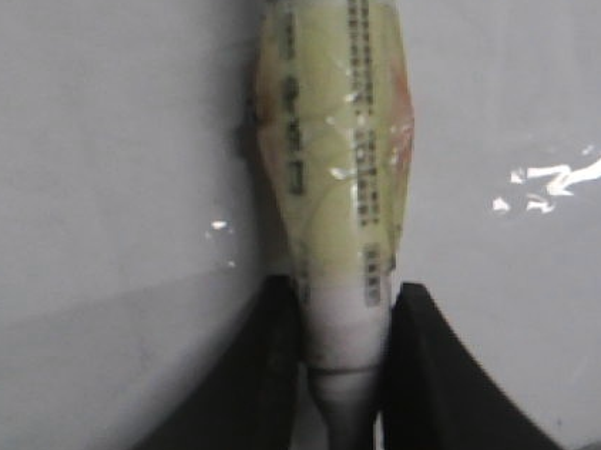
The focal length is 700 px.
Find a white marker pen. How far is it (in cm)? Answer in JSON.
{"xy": [335, 108], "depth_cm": 9.9}
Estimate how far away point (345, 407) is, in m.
0.100
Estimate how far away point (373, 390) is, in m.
0.102
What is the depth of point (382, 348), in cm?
10.3
